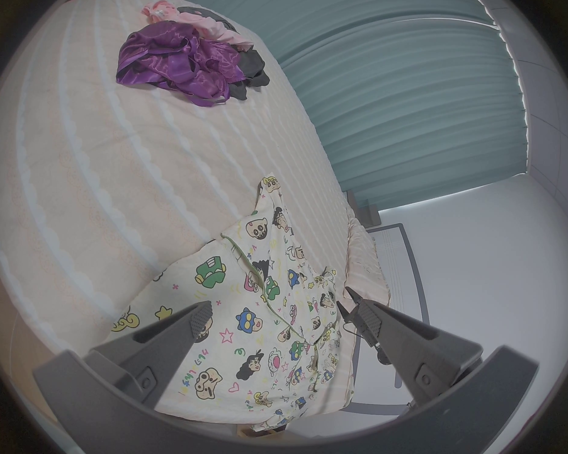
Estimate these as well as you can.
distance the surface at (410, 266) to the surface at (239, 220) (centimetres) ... 125.9
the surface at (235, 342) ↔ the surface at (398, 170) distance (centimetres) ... 177.1
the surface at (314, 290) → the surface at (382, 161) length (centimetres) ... 143.4
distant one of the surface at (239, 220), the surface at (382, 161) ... surface at (382, 161)
